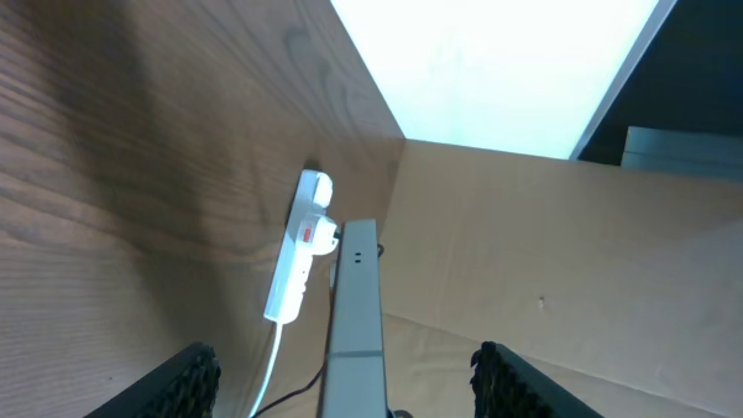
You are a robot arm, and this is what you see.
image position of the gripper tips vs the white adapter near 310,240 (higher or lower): Lower.
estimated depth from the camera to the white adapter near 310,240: 50.1cm.
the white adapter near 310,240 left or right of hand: Left.
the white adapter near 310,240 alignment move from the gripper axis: Left 4.9cm, down 16.8cm.
